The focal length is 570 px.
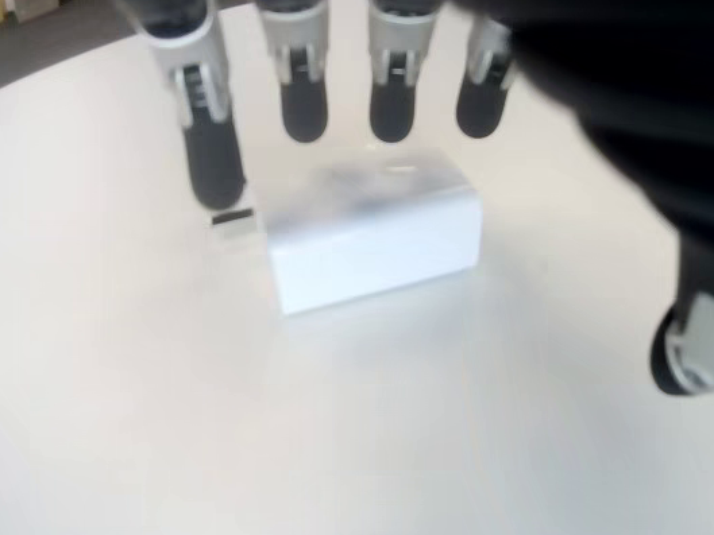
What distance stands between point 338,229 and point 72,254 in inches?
4.73

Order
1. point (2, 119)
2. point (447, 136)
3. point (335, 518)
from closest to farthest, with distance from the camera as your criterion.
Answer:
point (335, 518) → point (447, 136) → point (2, 119)

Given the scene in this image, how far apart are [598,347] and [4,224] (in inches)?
10.21

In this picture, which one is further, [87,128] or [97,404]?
[87,128]

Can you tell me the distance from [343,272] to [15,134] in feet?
0.93

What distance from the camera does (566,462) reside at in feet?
0.43

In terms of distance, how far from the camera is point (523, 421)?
0.14 m

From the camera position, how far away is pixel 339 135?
25.5 cm

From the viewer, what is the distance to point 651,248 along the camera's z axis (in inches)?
7.18

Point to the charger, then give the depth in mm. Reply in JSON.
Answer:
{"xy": [373, 229], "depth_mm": 163}

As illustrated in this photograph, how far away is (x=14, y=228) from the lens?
0.745 ft

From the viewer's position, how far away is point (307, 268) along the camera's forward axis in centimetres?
16.4

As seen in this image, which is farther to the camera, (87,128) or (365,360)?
(87,128)

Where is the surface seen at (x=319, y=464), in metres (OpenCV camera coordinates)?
(-0.010, 0.050, 0.136)

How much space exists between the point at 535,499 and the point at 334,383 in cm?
6.3

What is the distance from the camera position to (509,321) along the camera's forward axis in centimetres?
16.5

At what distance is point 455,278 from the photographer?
18.0 centimetres

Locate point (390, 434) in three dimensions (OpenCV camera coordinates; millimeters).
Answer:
(9, 43, 141)
